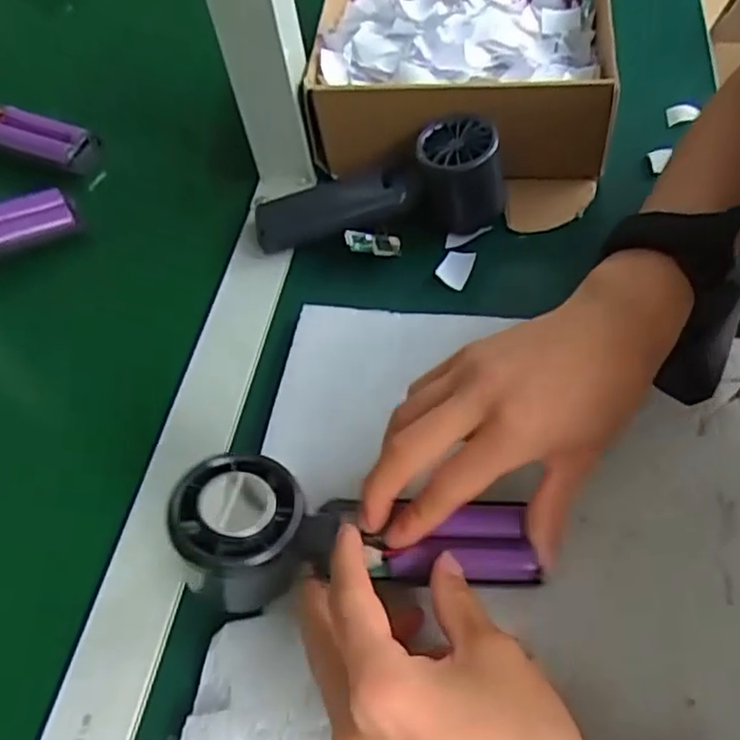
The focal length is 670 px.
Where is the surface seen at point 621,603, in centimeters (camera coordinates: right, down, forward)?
(11.9, 11.0, 30.2)

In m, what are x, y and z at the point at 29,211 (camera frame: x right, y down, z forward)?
(-0.225, -0.104, 0.488)

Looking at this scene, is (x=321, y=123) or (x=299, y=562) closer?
(x=299, y=562)

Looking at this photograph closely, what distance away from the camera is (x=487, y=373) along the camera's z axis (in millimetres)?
283

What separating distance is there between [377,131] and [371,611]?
13.30 inches

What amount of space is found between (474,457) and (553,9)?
1.398 feet

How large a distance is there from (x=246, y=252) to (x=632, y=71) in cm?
107.7

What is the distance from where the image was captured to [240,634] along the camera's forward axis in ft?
1.008

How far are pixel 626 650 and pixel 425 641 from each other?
0.303 ft

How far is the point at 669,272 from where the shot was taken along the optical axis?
0.982 ft

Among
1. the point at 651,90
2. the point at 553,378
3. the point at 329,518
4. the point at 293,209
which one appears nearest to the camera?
the point at 553,378

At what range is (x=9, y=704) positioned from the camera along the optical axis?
0.578m

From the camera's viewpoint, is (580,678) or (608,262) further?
(608,262)

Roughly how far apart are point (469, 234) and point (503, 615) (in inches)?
9.89

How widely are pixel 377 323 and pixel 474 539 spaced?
160 millimetres

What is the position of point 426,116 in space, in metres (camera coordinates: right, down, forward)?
(0.039, -0.166, 0.456)

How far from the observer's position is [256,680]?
0.967 feet

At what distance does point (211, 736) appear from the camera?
28.5cm

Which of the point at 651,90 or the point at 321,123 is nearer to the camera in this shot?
the point at 321,123

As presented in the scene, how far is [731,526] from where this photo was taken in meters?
0.309

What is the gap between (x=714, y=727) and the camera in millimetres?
259

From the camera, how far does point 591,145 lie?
455mm

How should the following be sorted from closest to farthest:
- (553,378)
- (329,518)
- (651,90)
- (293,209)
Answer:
(553,378) → (329,518) → (293,209) → (651,90)
